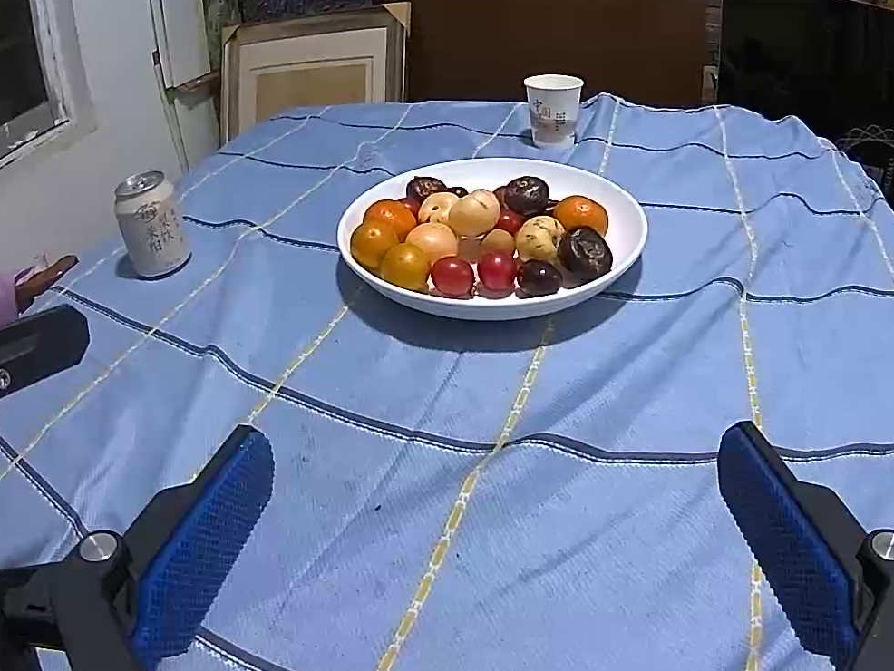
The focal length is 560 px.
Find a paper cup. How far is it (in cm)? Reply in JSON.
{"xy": [551, 94], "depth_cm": 64.5}
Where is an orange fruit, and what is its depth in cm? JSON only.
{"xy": [577, 213], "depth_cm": 44.7}
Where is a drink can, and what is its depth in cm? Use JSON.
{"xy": [149, 217], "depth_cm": 43.7}
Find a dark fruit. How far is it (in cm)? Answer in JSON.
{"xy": [587, 257], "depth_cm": 41.0}
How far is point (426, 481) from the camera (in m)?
0.287
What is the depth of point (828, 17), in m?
1.122
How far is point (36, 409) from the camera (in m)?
0.312
